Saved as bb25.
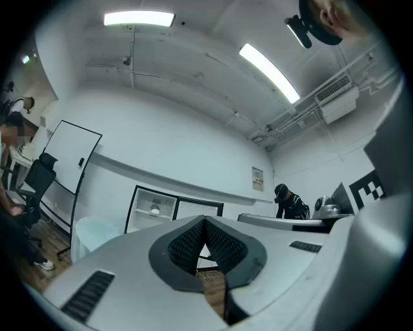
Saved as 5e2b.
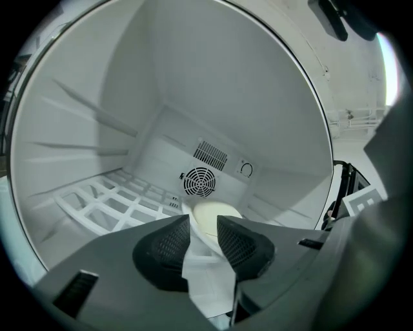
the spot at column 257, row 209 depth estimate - 0.24 metres
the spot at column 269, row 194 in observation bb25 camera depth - 2.14 metres
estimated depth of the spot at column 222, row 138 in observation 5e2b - 0.24 metres
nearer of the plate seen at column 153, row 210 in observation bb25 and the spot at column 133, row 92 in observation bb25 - the plate seen at column 153, row 210 in observation bb25
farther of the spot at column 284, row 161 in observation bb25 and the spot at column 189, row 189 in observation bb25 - the spot at column 284, row 161 in observation bb25
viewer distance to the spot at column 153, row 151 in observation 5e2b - 0.20 metres
